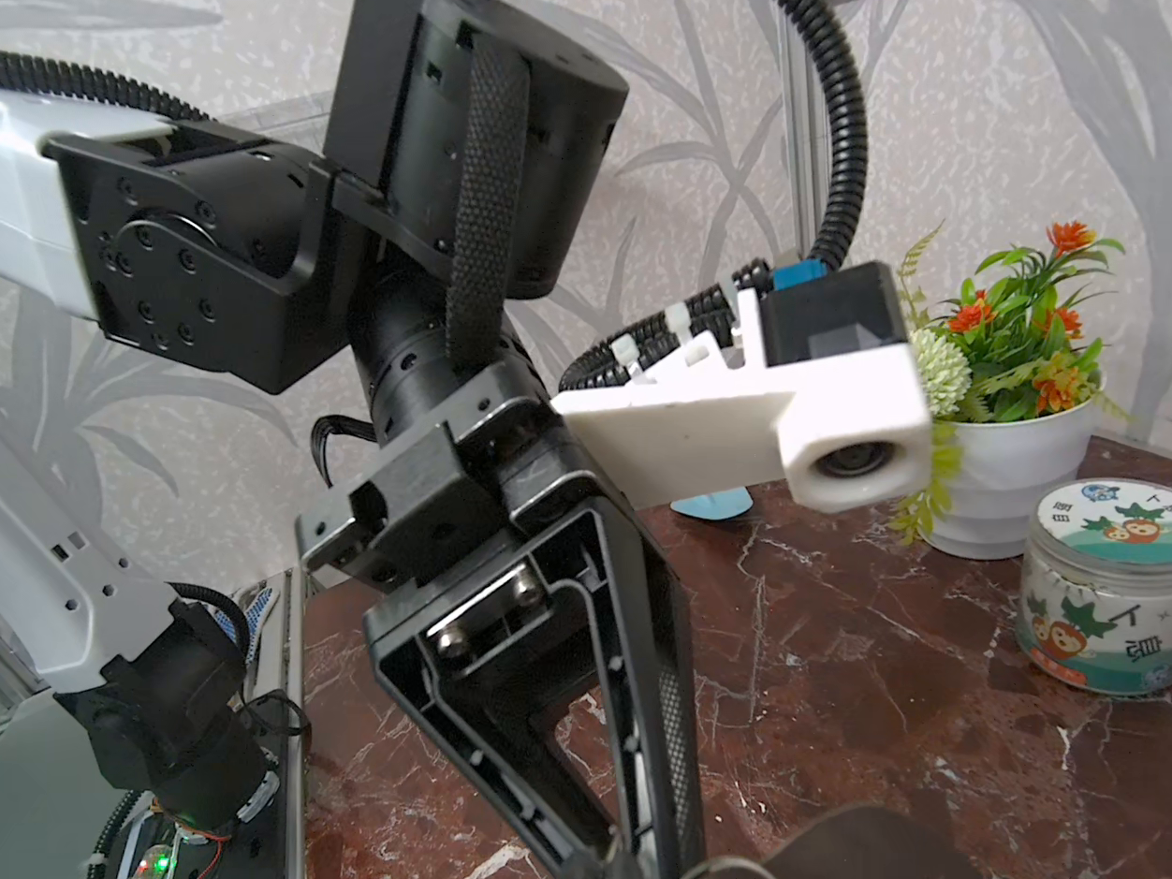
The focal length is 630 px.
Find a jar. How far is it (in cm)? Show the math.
Location: (1124, 545)
Opposite edges: (1081, 686), (1143, 482)
Size in the image = sqrt((1143 - 1081)**2 + (686 - 482)**2) = 213 px
Real size ~ 11.5 cm
Depth = focal length * real size / size in the image = 630 * 11.5 / 213 = 34.0 cm
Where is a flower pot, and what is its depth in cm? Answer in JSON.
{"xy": [1018, 459], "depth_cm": 40.5}
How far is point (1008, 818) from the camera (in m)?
0.33
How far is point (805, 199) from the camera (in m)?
0.79
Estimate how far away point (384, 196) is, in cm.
18.0
